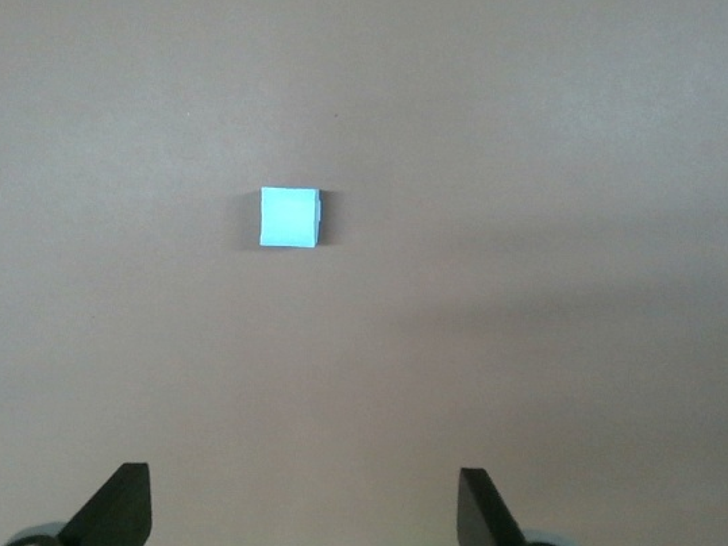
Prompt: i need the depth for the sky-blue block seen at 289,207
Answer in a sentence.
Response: From where the picture was taken, the sky-blue block seen at 289,207 is about 55.3 centimetres away.

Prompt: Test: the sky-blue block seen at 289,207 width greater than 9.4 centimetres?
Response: no

